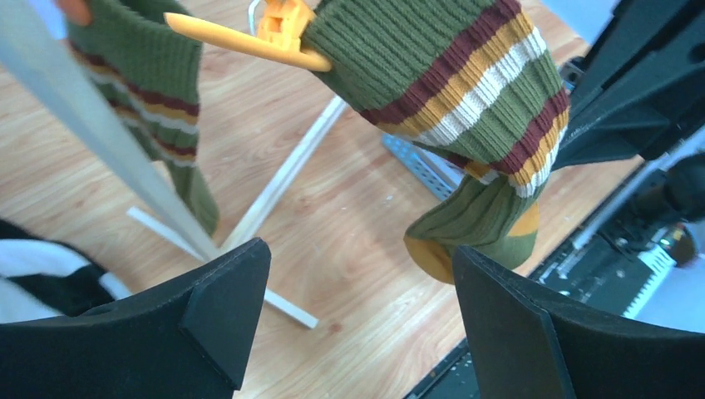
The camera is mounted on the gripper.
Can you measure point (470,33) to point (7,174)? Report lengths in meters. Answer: 0.590
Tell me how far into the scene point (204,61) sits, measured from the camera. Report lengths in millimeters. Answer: 566
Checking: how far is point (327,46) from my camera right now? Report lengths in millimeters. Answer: 111
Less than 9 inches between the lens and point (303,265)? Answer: no
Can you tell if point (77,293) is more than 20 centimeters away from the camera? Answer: yes
